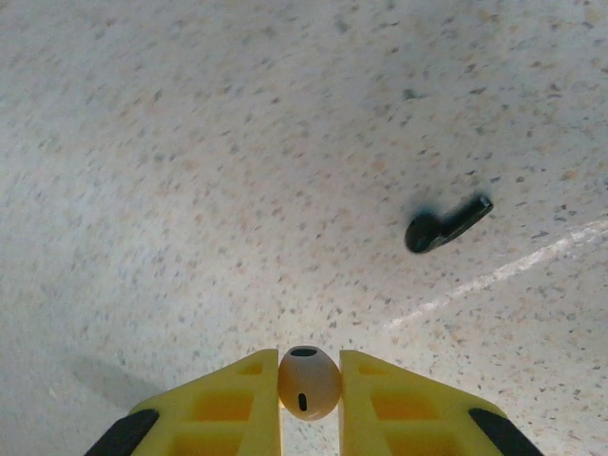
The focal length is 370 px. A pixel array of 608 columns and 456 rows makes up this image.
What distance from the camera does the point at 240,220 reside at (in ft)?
0.560

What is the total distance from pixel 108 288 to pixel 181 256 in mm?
69

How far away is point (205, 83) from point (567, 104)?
0.125 metres

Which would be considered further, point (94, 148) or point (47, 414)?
point (47, 414)

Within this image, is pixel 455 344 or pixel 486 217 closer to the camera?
pixel 486 217

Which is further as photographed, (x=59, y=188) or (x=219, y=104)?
(x=59, y=188)

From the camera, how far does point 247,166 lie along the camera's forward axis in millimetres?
156

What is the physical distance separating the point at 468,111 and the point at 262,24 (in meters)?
0.076

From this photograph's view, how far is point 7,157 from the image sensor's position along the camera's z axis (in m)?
0.200

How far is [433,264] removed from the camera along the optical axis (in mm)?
150

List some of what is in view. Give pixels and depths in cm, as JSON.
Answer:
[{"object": "short stem", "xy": [448, 224], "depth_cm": 13.8}]

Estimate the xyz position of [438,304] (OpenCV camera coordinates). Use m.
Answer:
(0.057, 0.031, 0.158)

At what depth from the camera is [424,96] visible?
12.3cm

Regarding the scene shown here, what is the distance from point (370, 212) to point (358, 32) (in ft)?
0.211

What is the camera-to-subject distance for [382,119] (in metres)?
0.131

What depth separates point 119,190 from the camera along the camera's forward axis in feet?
0.610

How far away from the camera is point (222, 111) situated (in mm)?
148

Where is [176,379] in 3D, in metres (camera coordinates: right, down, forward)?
(-0.087, 0.100, 0.249)
